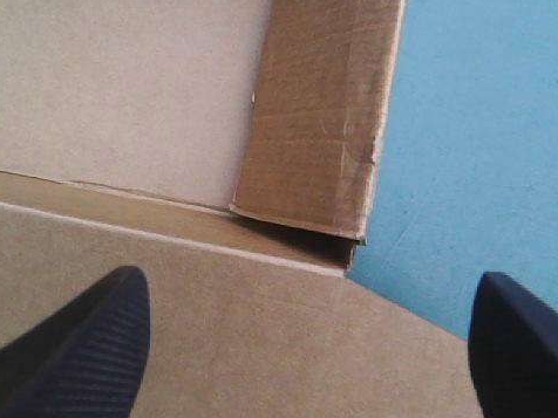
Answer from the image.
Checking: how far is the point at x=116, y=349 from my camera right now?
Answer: Approx. 4 inches
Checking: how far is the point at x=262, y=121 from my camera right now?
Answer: Approx. 12 inches
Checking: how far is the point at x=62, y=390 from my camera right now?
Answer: Approx. 3 inches
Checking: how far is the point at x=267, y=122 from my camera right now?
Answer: Approx. 12 inches
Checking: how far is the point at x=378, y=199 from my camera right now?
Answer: Approx. 13 inches
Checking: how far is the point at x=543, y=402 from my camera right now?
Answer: Approx. 4 inches
